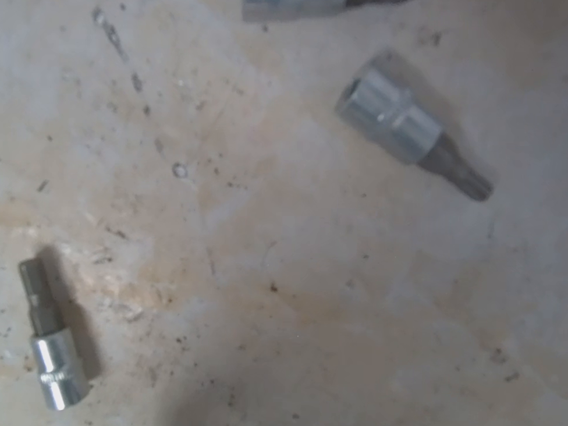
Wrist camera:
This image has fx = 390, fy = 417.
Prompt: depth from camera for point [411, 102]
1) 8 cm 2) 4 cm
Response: 1) 8 cm

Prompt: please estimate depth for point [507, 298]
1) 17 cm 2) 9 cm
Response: 2) 9 cm

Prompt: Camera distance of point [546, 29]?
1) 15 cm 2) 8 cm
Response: 2) 8 cm

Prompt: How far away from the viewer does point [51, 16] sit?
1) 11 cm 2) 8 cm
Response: 2) 8 cm

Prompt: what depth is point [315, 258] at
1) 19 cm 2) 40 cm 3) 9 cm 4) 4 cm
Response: 3) 9 cm

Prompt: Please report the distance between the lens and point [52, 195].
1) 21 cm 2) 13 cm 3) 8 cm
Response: 3) 8 cm

